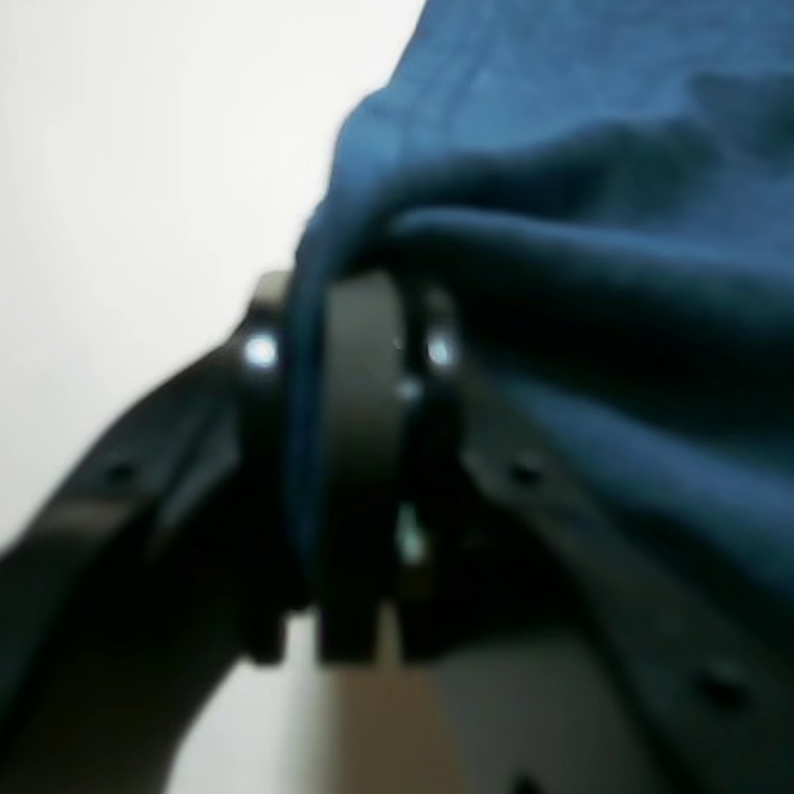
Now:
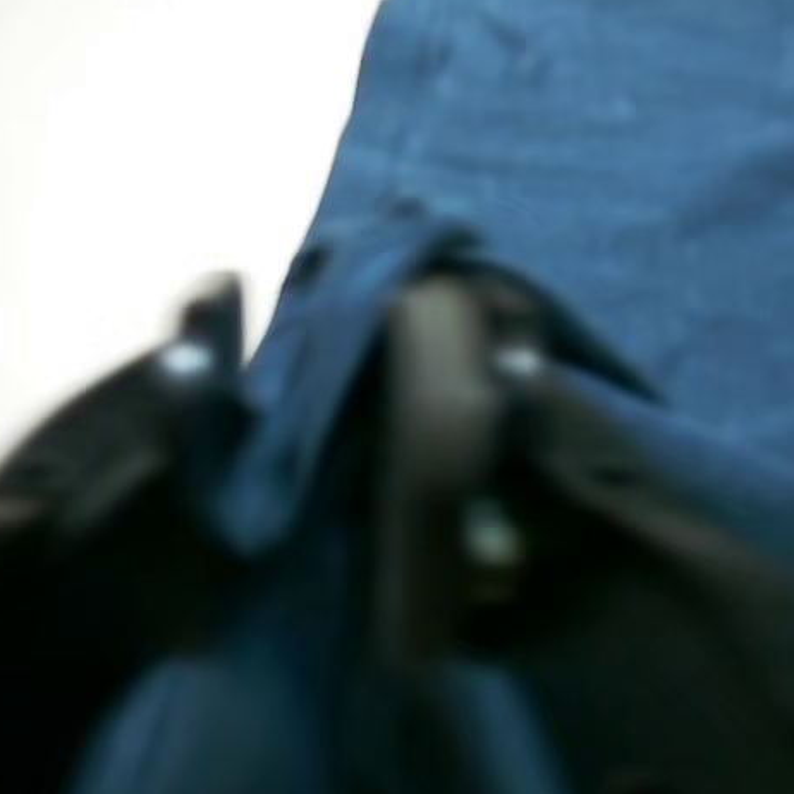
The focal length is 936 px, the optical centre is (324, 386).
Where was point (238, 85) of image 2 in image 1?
out of view
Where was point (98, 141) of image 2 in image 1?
out of view
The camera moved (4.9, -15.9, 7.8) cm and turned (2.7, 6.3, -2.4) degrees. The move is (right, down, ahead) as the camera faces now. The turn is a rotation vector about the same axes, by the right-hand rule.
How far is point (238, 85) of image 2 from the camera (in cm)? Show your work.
In image 1: out of view, so can't triangulate
Depth by eye ≈ 29.1 cm
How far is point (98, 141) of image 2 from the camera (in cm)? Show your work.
In image 1: out of view, so can't triangulate
Depth by eye ≈ 28.8 cm
